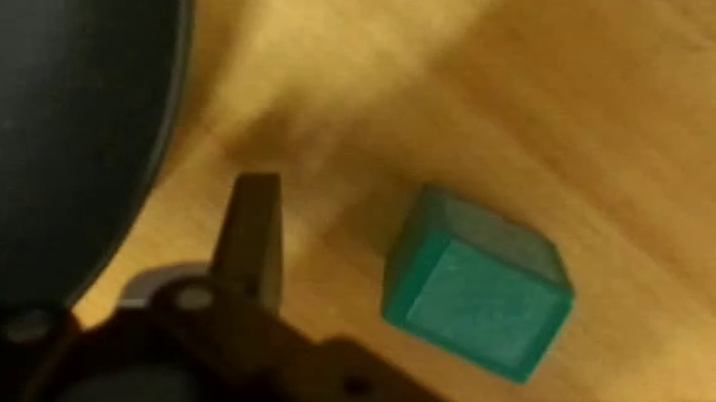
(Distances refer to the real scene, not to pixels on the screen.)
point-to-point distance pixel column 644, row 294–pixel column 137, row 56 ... 5 inches
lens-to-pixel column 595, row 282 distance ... 9 inches
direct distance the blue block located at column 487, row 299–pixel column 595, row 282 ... 2 inches
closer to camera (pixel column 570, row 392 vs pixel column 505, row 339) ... pixel column 505, row 339
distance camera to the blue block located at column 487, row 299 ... 7 inches
